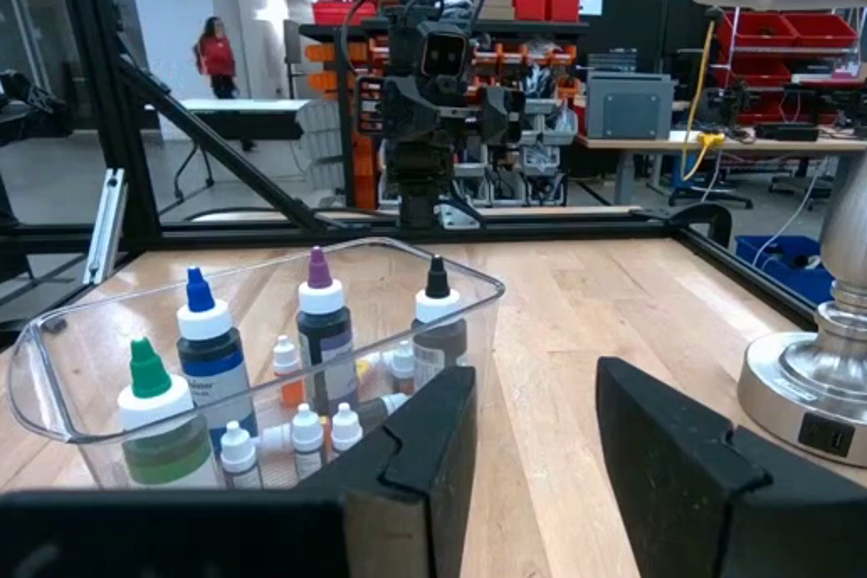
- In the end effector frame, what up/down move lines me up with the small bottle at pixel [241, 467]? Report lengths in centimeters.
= 11.5 down
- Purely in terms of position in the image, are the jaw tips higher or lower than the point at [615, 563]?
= higher
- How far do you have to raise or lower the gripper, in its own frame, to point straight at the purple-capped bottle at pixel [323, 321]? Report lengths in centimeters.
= 7.6 down
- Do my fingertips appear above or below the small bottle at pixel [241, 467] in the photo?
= above
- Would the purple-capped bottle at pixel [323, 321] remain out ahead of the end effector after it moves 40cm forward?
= no
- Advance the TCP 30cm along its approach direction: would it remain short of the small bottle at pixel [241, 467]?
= no
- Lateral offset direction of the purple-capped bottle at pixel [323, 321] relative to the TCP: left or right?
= left
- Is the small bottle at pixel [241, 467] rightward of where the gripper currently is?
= no
